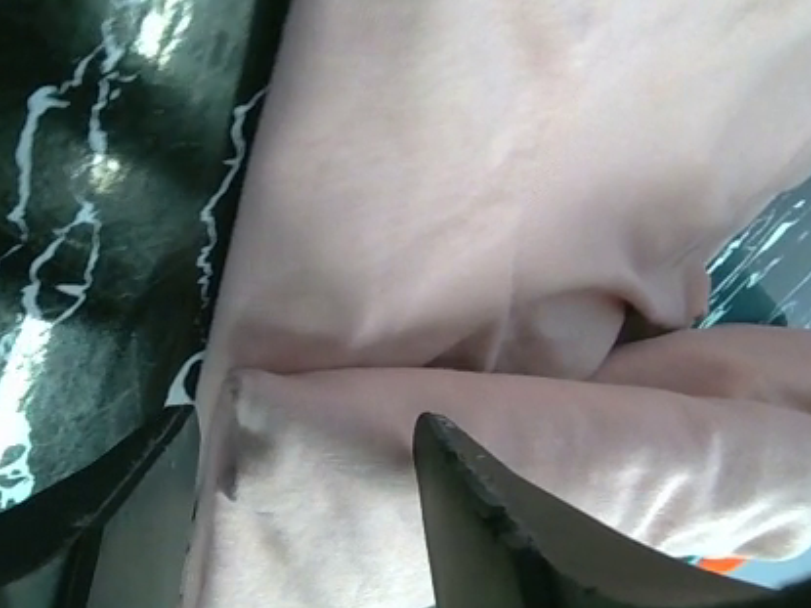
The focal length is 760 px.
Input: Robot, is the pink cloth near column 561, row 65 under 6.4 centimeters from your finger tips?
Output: No
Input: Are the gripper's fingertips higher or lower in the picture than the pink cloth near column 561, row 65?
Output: Lower
